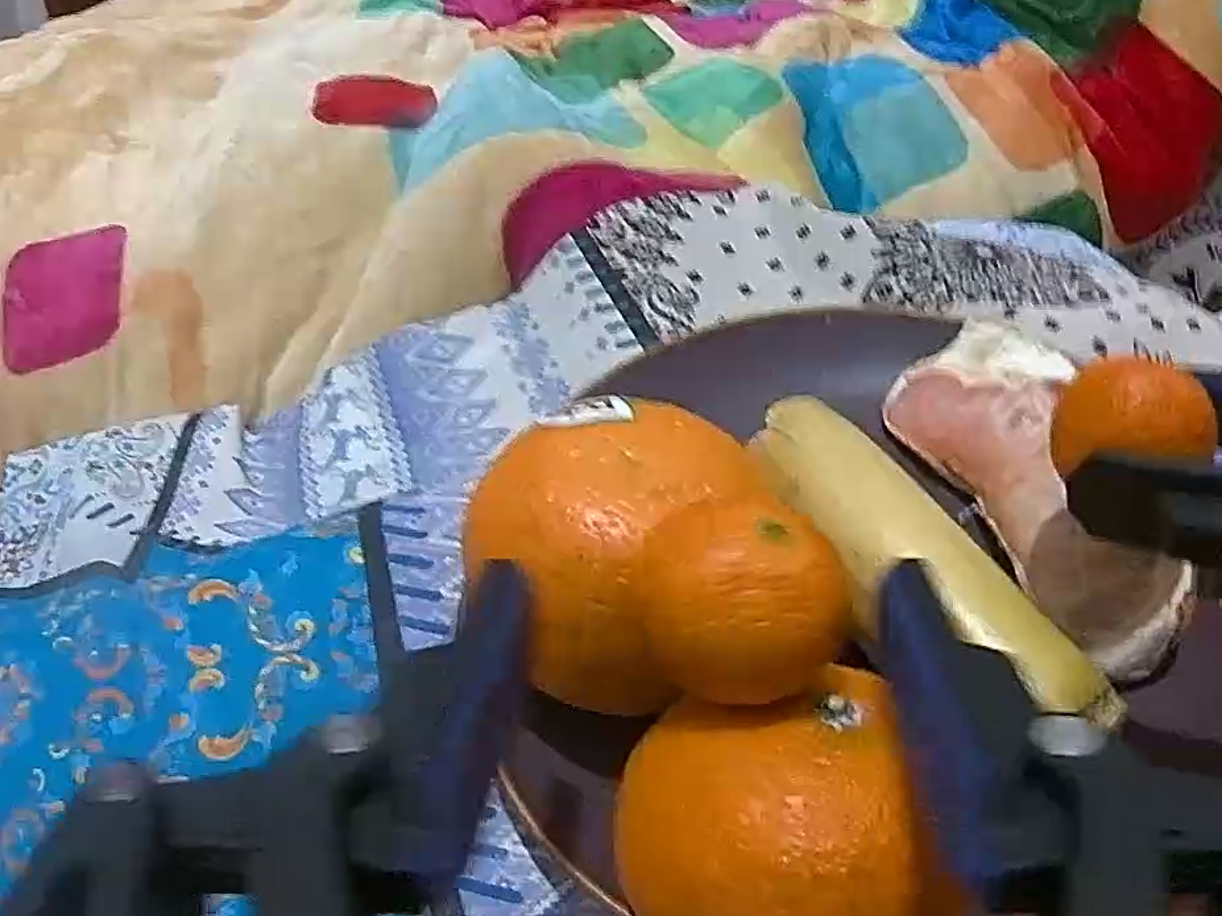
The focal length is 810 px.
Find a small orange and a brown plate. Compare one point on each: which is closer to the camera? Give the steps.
Small orange: at (745, 602), depth ≈ 11.1 cm
Brown plate: at (814, 345), depth ≈ 24.9 cm
Depths: 11.1 < 24.9
Closer: small orange
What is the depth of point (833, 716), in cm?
11.5
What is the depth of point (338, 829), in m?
0.063
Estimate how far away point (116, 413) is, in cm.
32.4
